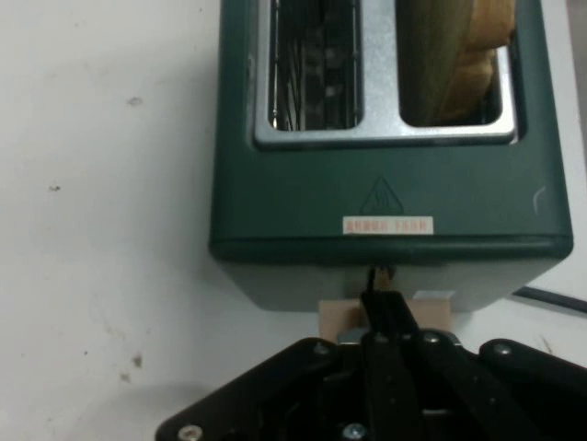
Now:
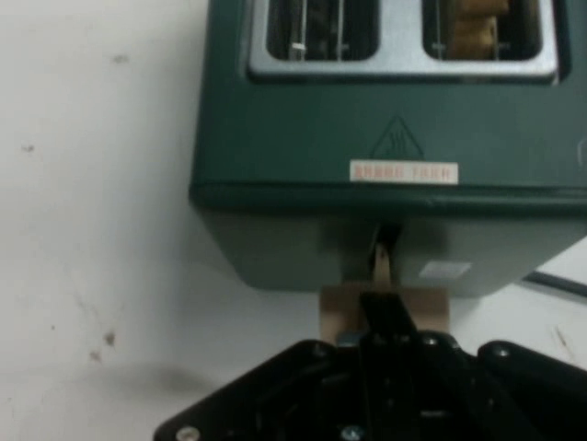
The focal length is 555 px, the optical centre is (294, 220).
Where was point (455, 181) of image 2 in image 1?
[431, 232]
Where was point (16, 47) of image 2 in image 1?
[38, 94]
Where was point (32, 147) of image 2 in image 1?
[59, 187]
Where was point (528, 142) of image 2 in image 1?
[492, 195]
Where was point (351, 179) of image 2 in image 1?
[344, 232]
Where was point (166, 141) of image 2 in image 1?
[179, 177]
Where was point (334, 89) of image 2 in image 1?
[327, 154]
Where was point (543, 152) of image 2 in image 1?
[505, 204]
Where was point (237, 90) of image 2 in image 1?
[245, 158]
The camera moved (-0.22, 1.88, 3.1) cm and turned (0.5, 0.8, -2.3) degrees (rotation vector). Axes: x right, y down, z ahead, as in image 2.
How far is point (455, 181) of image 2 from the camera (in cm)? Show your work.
In image 1: (431, 232)
Lens distortion: small
Without the rotation = (431, 232) rotated by (-0.5, -0.8, 2.3) degrees = (422, 242)
Shift in y = 242 - 181 = 61 px
Pixels from centre = 242 - 220 = 22 px
Depth = (focal length * move down - pixels from centre * move ahead) / shift = (555 * 1.88 - 22 * 3.1) / 61 = (1043.4 - 68.2) / 61 = 975.2 / 61 = 16.0 cm
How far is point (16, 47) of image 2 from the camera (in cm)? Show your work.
In image 1: (38, 94)
Lens distortion: small
Without the rotation = (38, 94) rotated by (-0.5, -0.8, 2.3) degrees = (34, 88)
Shift in y = 88 - 47 = 41 px
Pixels from centre = 88 - 220 = -132 px
Depth = (focal length * move down - pixels from centre * move ahead) / shift = (555 * 1.88 - (-132) * 3.1) / 41 = (1043.4 - (-409.2)) / 41 = 1452.6 / 41 = 35.4 cm
